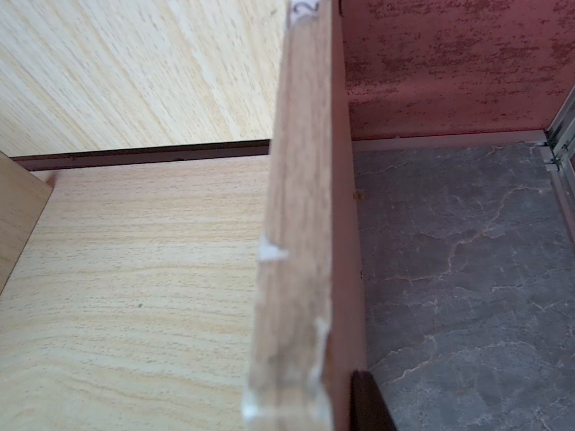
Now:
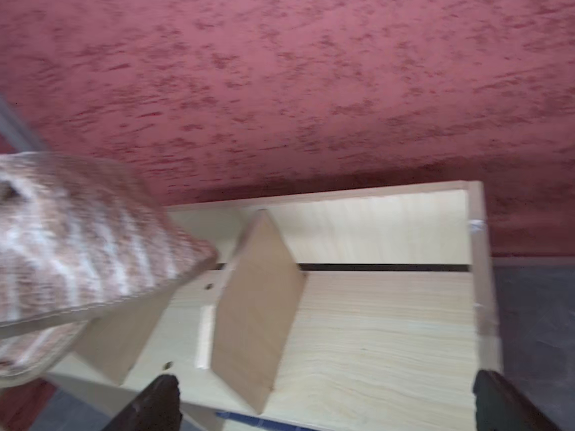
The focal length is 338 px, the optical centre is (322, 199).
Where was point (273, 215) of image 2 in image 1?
out of view
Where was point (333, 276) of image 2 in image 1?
[103, 175]
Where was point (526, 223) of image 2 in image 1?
[418, 94]
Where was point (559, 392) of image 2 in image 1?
[438, 285]
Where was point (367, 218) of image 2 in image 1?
[97, 39]
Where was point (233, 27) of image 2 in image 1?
out of view
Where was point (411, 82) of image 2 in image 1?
out of view
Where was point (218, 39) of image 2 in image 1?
out of view
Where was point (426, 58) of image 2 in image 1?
out of view
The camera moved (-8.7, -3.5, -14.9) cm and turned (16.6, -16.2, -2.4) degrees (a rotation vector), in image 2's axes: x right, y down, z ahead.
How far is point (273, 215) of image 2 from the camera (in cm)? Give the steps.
Match in image 1: out of view, so can't triangulate
Depth: about 34.4 cm
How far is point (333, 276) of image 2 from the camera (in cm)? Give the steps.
Match in image 1: (103, 175)
Lens distortion: small
Corrected for the turn = (103, 175) rotated by (-16.6, 16.2, 2.4) degrees = (217, 265)
Shift in x = 217 - 333 = -116 px
Pixels from centre = 217 - 322 = -105 px
Depth = (focal length * move right - pixels from centre * move ahead) / shift = (338 * (-8.7) - (-105) * (-14.9)) / (-116) = (-2940.6 - 1564.5) / (-116) = -4505.1 / (-116) = 38.8 cm
